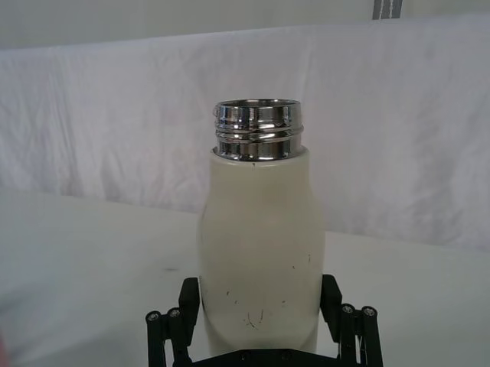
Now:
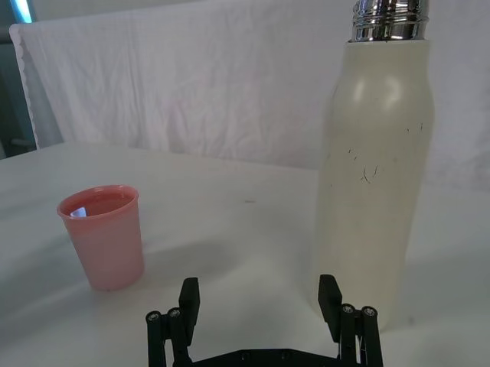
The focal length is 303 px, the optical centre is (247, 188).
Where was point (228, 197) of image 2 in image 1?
[153, 263]
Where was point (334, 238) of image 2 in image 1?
out of view
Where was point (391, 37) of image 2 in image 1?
[259, 158]
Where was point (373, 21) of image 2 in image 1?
[236, 136]
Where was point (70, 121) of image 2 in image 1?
out of view
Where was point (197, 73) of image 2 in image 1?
[130, 115]
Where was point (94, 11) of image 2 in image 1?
[23, 41]
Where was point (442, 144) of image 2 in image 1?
[383, 189]
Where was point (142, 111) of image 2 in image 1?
[73, 153]
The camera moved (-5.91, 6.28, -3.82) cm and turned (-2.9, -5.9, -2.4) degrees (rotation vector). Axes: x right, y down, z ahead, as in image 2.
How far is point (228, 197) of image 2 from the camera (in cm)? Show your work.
In image 1: (153, 263)
Lens distortion: small
With the camera's turn undone = (153, 263) rotated by (2.9, 5.9, 2.4) degrees = (184, 242)
Shift in y = 242 - 197 = 45 px
Pixels from centre = 242 - 188 = 54 px
Depth = (focal length · move down - pixels from centre · move ahead) / shift = (303 · 6.28 - 54 · (-3.82)) / 45 = (1902.84 - (-206.28)) / 45 = 2109.12 / 45 = 46.9 cm
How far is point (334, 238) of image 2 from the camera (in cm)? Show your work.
In image 1: out of view, so can't triangulate
Depth ≈ 21.0 cm
